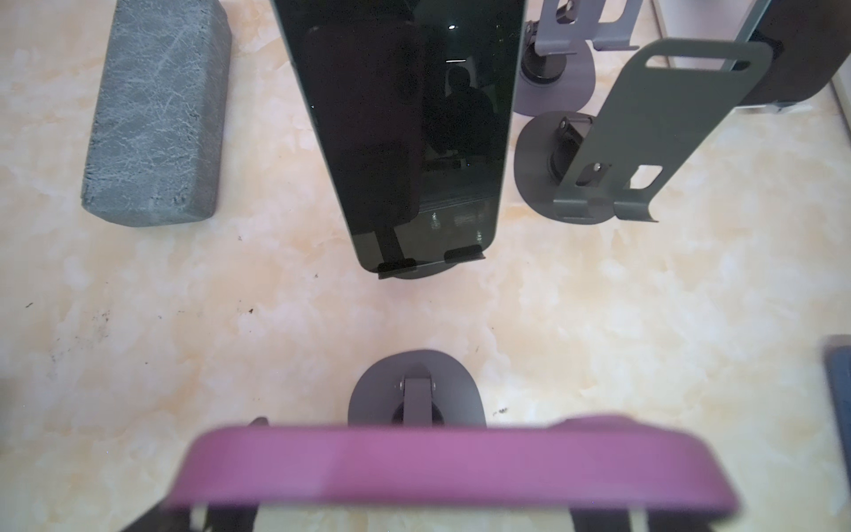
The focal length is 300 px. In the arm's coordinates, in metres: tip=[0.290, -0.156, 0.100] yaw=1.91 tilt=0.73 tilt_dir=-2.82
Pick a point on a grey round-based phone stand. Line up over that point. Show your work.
Grey round-based phone stand: at (417, 391)
Going straight down, the gripper lands at: (414, 397)
Gap right in the image ≈ 0.002 m
Gap up in the image ≈ 0.002 m
Image right, in the arm's axes = (cos(yaw), sin(yaw)) = (cos(1.91), sin(1.91)) = (-0.333, 0.943)
Image up, in the arm's axes = (-sin(yaw), cos(yaw)) = (-0.943, -0.333)
Move = gap right × image right + gap up × image up = 0.002 × (-0.333, 0.943) + 0.002 × (-0.943, -0.333) = (-0.003, 0.001) m
Target = tip + move = (0.290, -0.156) + (-0.003, 0.001) = (0.287, -0.155) m
Distance to move = √((-0.003)² + 0.001²) = 0.003 m
Lined up before moving (within 0.02 m)? 0.003 < 0.02, so yes
